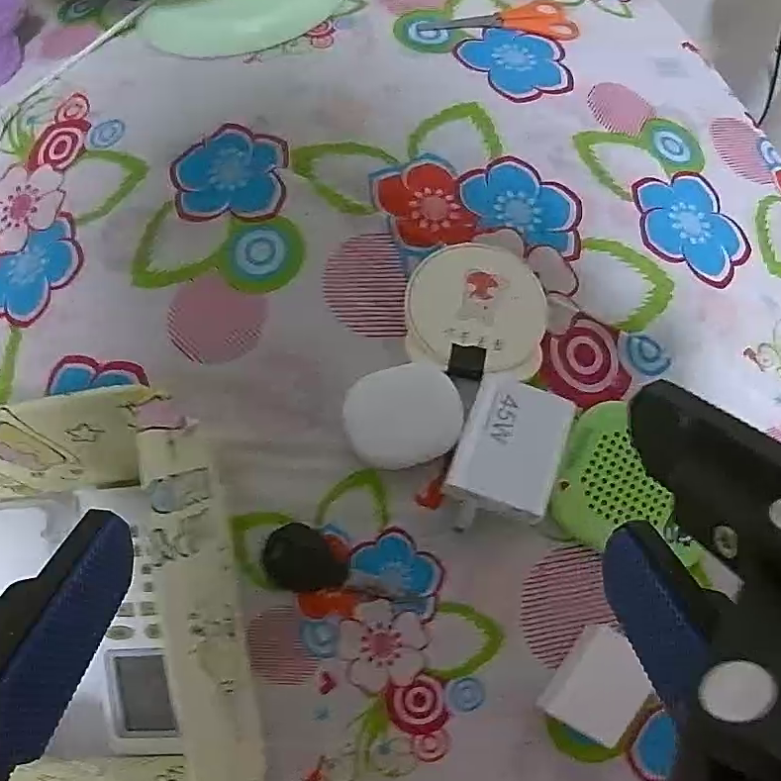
Operator: width of the white charger at (x=507, y=449)?
A) 20 mm B) 31 mm C) 46 mm D) 70 mm
Robot: C
Operator: What depth does the camera see the white oval case at (x=403, y=415) at?
A) 277 mm B) 1103 mm C) 553 mm D) 2200 mm
Robot: A
Operator: How far is the white charger at (x=507, y=449) from where the picture was taken?
A) 259 mm B) 67 mm C) 106 mm D) 165 mm
Robot: A
Operator: camera to the yellow fabric box at (x=170, y=479) distance pls
A) 191 mm B) 311 mm
Robot: A
Operator: Which one is closer up, the cream round disc at (x=477, y=301) or the white remote at (x=141, y=692)?
A) the white remote B) the cream round disc
Robot: A
Operator: I want to know how far the small white block at (x=596, y=687) is from the camera.
A) 217 mm B) 426 mm
Robot: A
